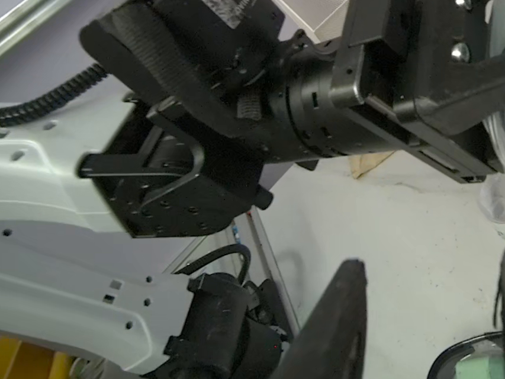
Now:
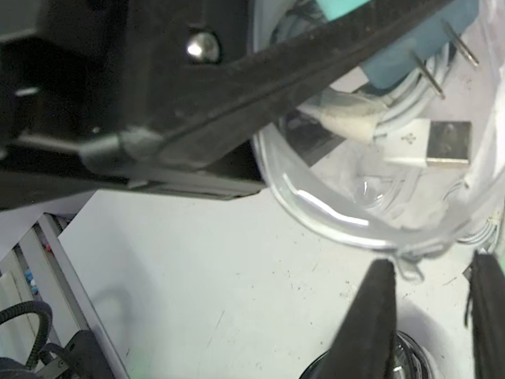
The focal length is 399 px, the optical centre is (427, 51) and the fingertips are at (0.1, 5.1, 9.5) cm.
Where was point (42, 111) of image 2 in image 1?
[377, 84]
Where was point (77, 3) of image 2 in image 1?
[397, 24]
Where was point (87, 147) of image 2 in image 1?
[396, 107]
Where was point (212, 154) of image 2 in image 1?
[461, 125]
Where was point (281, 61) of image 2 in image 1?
out of view
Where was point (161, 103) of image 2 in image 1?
[436, 84]
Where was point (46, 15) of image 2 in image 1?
[385, 29]
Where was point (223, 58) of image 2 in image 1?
[472, 59]
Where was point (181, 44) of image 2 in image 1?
[448, 49]
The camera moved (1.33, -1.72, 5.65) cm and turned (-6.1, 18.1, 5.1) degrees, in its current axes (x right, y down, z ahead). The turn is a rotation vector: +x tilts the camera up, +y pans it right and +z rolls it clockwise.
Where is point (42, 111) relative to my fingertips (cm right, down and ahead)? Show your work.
In image 1: (377, 84)
Lens distortion: small
Corrected for the turn = (377, 84) rotated by (6.1, -18.1, -5.1) degrees = (241, 53)
Parallax in x = 241 - 42 = 199 px
Pixels from centre = 241 - 427 = -186 px
Depth = (focal length * move right - pixels from centre * move ahead) / parallax = (399 * 1.33 - (-186) * 5.65) / 199 = (530.67 - (-1050.9)) / 199 = 1581.57 / 199 = 7.9 cm
Right of the camera = (x - centre x) * depth / focal length = (42 - 427) * 7.9 / 399 = -7.6 cm
Down from the camera = (y - centre y) * depth / focal length = (111 - 51) * 7.9 / 399 = 1.2 cm
From the fingertips = (right, down, depth) - fingertips = (-7.6, 1.2, 7.9) - (0.1, 5.1, 9.5) = (-7.7, -3.9, -1.6) cm
Is that point where the fingertips would close? no
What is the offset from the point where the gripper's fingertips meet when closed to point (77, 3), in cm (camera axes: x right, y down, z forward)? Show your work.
In image 1: (397, 24)
Lens distortion: small
Corrected for the turn = (397, 24) rotated by (6.1, -18.1, -5.1) degrees = (257, -14)
Parallax in x = 257 - 77 = 180 px
Pixels from centre = 257 - 427 = -170 px
Depth = (focal length * move right - pixels from centre * move ahead) / parallax = (399 * 1.33 - (-170) * 5.65) / 180 = (530.67 - (-960.5)) / 180 = 1491.17 / 180 = 8.3 cm
Right of the camera = (x - centre x) * depth / focal length = (77 - 427) * 8.3 / 399 = -7.3 cm
Down from the camera = (y - centre y) * depth / focal length = (3 - 51) * 8.3 / 399 = -1.0 cm
From the fingertips = (right, down, depth) - fingertips = (-7.3, -1.0, 8.3) - (0.1, 5.1, 9.5) = (-7.4, -6.1, -1.2) cm
Is that point where the fingertips would close? no
